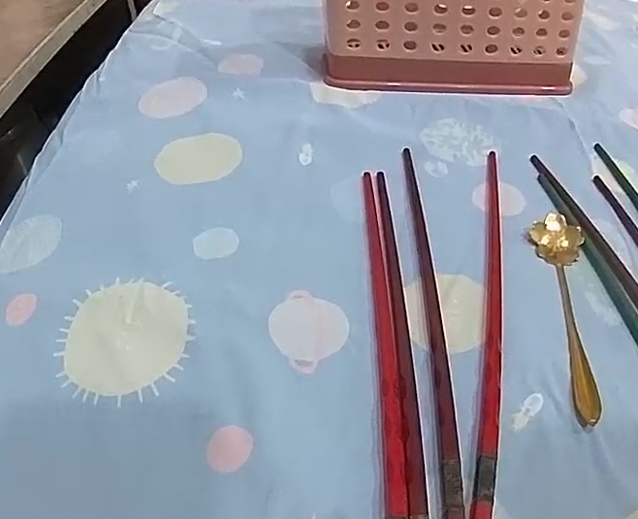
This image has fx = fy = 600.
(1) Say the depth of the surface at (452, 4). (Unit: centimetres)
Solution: About 36.2cm
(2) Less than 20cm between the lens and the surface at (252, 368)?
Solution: Nope
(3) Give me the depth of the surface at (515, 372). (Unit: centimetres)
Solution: About 23.7cm
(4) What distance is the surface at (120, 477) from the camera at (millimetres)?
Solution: About 208mm
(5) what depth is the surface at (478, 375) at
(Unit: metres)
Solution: About 0.237m
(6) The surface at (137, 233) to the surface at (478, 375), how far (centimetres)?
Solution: About 18.8cm
